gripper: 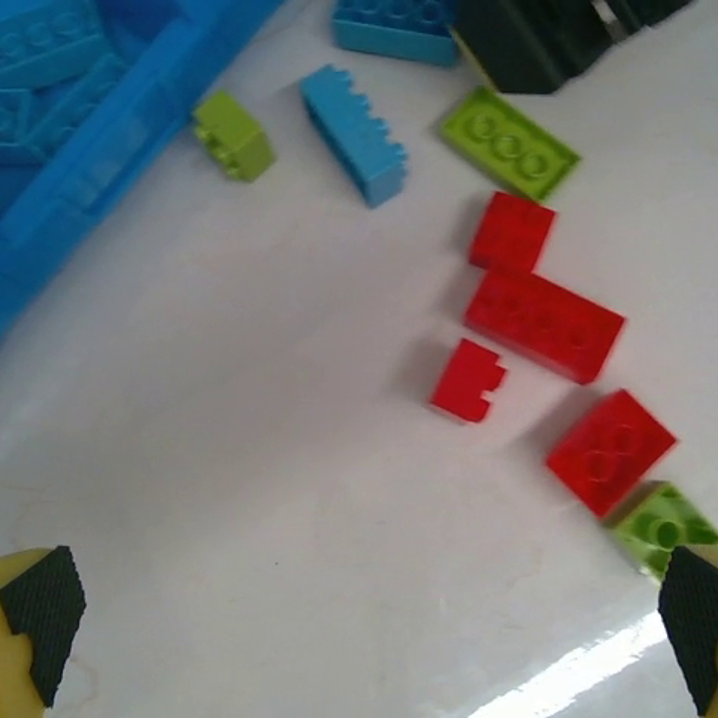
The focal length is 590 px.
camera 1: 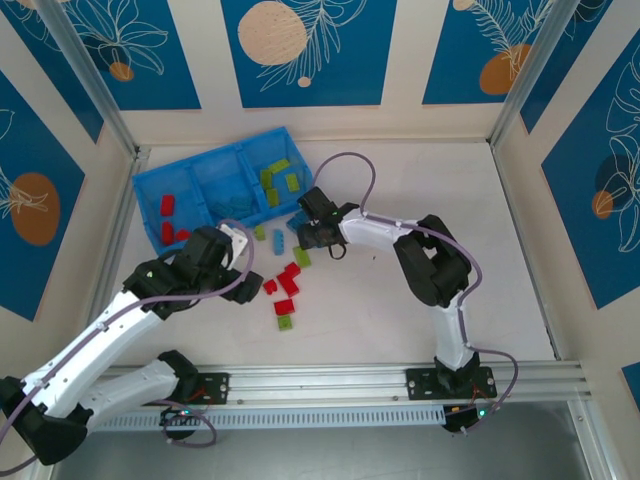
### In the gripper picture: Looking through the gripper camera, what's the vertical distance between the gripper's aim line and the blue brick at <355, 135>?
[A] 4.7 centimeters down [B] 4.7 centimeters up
B

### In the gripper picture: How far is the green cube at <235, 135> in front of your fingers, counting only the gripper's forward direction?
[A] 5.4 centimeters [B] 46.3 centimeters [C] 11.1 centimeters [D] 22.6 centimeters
D

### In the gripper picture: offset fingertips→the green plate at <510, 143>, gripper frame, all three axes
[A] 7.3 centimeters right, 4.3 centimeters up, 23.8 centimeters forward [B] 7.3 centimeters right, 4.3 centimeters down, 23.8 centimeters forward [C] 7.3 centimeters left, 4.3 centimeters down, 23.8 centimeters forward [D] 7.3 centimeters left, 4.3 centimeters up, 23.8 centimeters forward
A

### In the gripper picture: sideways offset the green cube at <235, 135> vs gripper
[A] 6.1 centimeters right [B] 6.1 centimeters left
B

